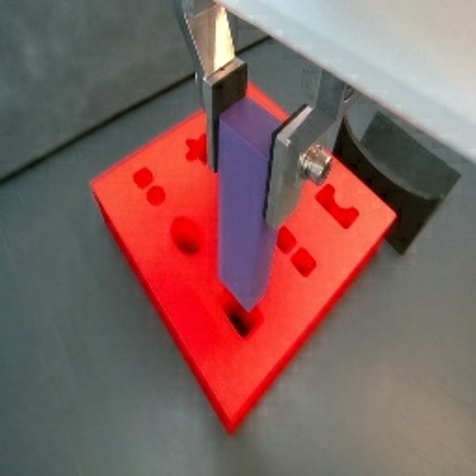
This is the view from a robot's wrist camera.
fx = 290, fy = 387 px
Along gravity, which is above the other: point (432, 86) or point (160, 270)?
point (432, 86)
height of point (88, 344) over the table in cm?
0.0 centimeters
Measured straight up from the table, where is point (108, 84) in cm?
3.1 centimeters
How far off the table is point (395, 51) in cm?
24.0 centimeters
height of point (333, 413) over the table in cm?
0.0 centimeters
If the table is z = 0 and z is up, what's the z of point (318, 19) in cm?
23.9 centimeters
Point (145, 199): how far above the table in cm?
4.9 centimeters
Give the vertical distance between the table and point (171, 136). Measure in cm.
4.9 centimeters
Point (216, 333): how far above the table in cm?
4.8 centimeters
